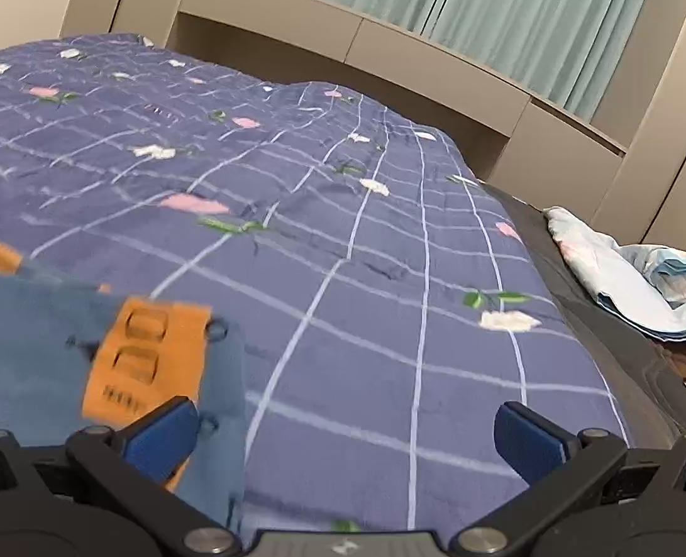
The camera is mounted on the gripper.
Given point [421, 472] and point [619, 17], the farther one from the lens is point [619, 17].
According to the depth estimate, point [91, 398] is 5.6 in from the camera.
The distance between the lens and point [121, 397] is 5.8 in.
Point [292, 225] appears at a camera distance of 14.1 in.
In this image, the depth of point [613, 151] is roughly 65.5 in.
